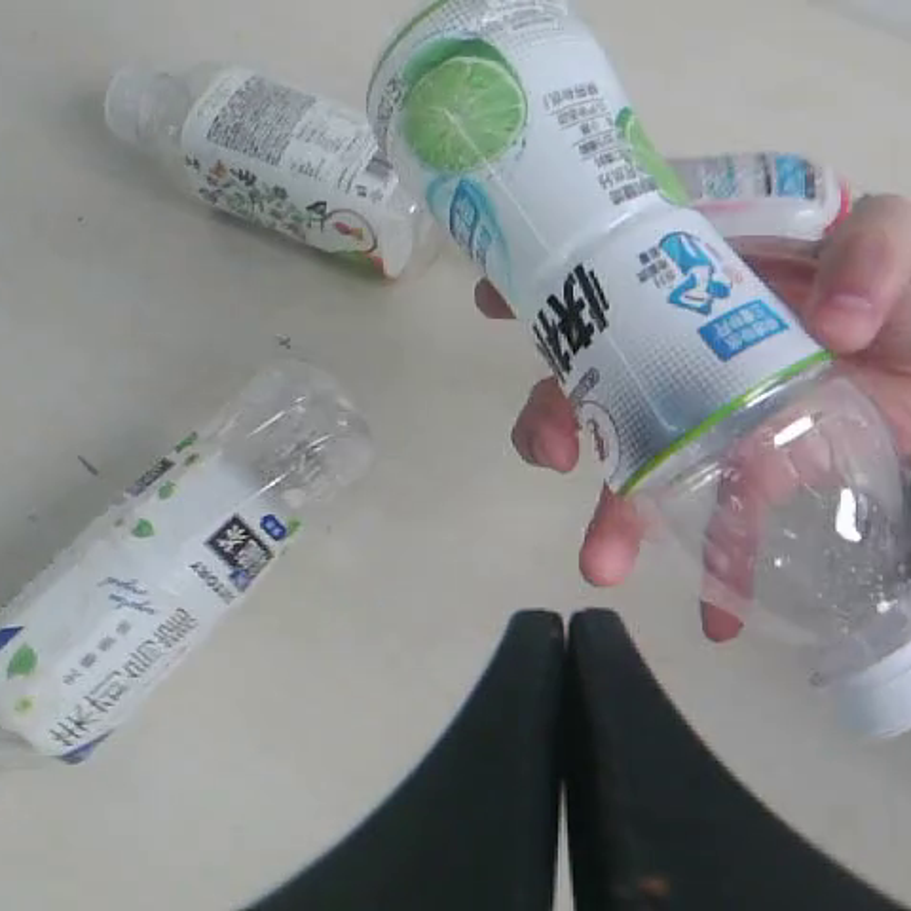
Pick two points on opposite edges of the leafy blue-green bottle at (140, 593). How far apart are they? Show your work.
Physical span ≈ 6.1 cm
Edges: (83, 533), (192, 649)
Span in the image = √((192 − 83)² + (649 − 533)²) = 159 px
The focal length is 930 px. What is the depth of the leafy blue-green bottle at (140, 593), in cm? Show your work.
Distance = focal length × physical span ÷ span in the image = 930 × 6.1 ÷ 159 = 35.7 cm
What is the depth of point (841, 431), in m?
0.183
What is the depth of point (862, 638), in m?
0.191
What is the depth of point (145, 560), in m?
0.353
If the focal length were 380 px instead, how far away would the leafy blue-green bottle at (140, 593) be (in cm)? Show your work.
Distance = focal length × physical span ÷ span in the image = 380 × 6.1 ÷ 159 = 14.6 cm
